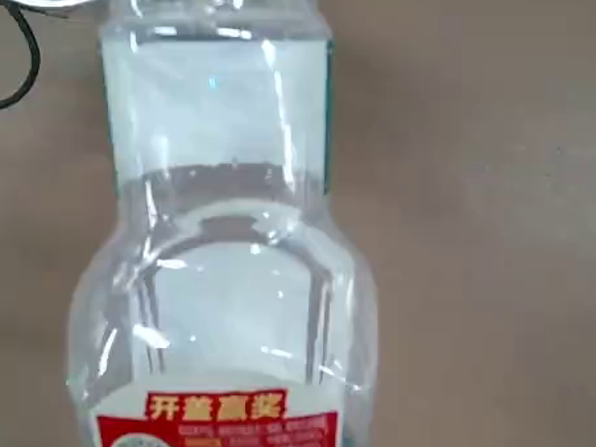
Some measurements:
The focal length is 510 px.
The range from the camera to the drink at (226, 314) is 12.6 centimetres.
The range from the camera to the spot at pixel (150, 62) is 16.5 centimetres.
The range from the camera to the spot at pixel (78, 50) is 59.9 centimetres.
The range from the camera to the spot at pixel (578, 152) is 53.9 centimetres.
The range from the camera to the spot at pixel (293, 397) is 11.0 centimetres.
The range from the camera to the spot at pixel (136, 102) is 16.8 centimetres.
